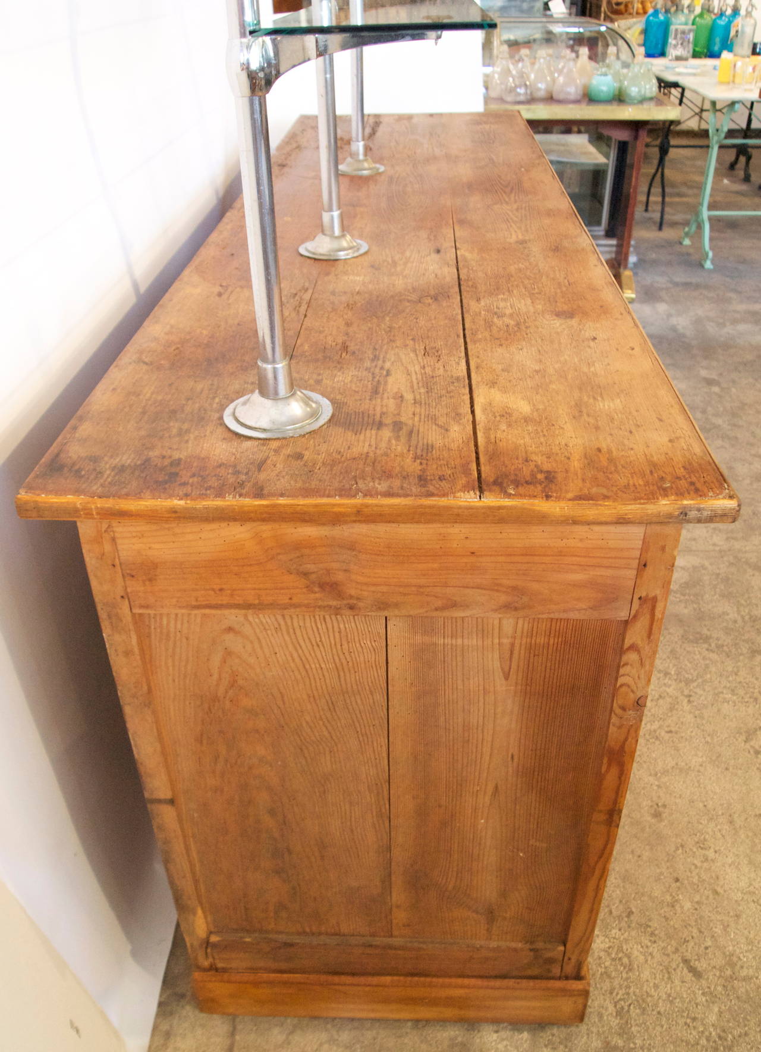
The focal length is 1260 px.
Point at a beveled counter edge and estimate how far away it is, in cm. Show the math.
Pixel: (373, 508)
Endpoints: (16, 508), (736, 513)
Size in the image = sqrt((736 - 16)**2 + (513 - 508)**2) = 720 px
Physical size ~ 77.1 cm
Depth = focal length * physical size / size in the image = 1260 * 77.1 / 720 = 134.9 cm
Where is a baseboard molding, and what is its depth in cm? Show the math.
Pixel: (392, 997)
Endpoints: (194, 988), (584, 1004)
Size in the image = sqrt((584 - 194)**2 + (1004 - 988)**2) = 390 px
Physical size ~ 58.0 cm
Depth = focal length * physical size / size in the image = 1260 * 58.0 / 390 = 187.4 cm
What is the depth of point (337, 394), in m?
1.541
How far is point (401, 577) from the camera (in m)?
1.437
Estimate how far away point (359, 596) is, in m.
1.454
